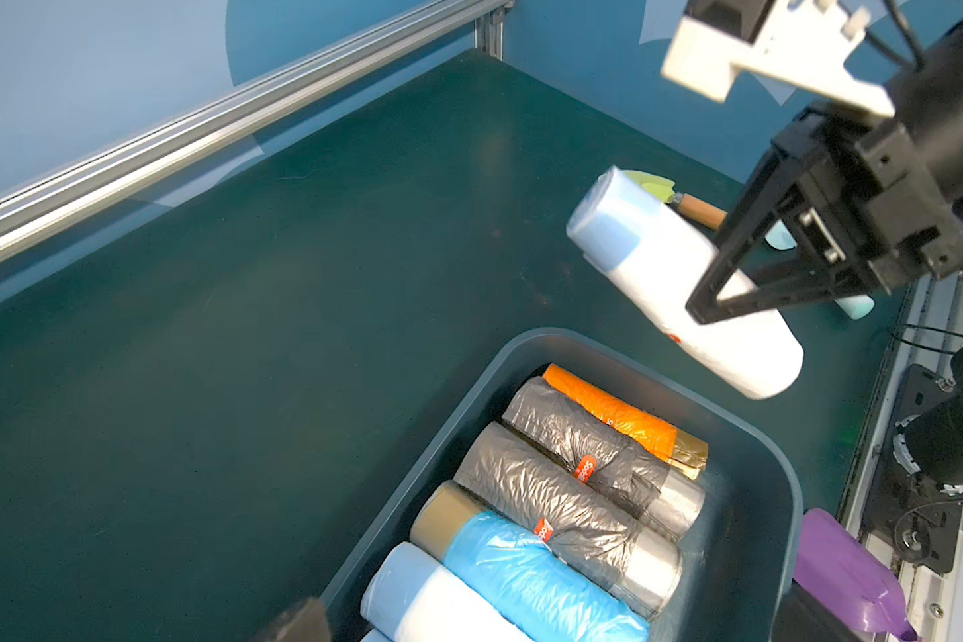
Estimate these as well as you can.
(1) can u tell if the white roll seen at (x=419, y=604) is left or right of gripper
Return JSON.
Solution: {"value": "left"}
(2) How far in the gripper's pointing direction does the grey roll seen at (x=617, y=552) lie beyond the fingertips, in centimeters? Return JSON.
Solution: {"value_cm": 12.8}
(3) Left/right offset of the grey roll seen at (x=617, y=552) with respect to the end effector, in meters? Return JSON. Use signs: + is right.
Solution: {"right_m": 0.044}
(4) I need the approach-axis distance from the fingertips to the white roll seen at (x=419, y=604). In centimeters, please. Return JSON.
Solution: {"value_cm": 10.2}
